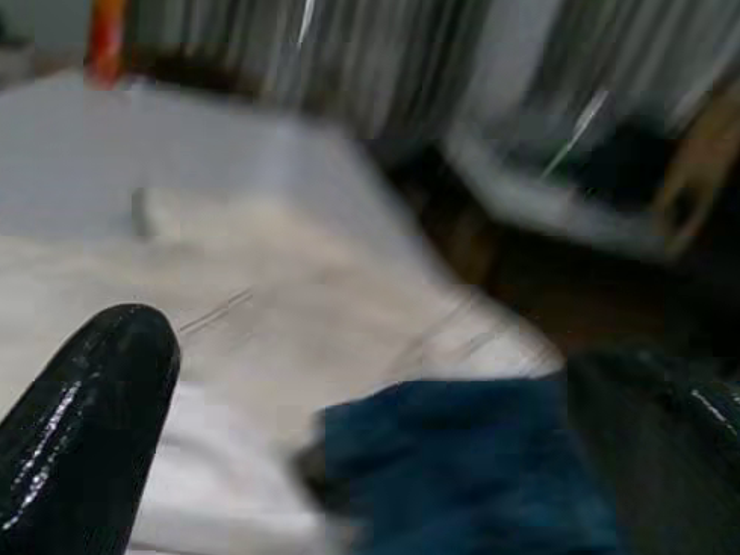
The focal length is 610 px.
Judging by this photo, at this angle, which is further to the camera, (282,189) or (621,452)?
(282,189)

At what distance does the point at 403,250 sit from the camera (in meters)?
0.829

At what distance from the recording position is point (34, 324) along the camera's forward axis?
1.213ft

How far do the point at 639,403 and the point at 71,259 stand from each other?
42.9cm

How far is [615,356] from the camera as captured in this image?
96 mm

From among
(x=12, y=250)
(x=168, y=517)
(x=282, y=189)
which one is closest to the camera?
(x=168, y=517)

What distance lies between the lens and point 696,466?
0.246ft

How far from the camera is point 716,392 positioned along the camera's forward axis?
79 mm

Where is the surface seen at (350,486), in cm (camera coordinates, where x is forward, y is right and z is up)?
(30.2, -1.0, -10.5)

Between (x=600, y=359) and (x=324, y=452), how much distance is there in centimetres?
22.7

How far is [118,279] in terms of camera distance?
427mm

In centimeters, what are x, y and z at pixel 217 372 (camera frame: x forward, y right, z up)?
(36.5, -9.3, -5.8)

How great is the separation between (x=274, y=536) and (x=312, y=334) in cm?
23.0

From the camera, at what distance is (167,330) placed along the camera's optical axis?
0.095m

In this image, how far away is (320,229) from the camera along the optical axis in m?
0.798

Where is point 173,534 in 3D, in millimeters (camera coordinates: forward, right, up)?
(201, -67, -88)

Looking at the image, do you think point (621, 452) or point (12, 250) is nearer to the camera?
point (621, 452)

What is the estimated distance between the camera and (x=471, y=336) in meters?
0.610

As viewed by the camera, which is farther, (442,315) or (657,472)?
(442,315)

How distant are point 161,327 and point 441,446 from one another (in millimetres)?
215

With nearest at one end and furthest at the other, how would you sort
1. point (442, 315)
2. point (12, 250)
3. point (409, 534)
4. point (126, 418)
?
point (126, 418) → point (409, 534) → point (12, 250) → point (442, 315)

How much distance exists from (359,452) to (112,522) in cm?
23.5

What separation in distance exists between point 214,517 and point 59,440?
16.1 cm
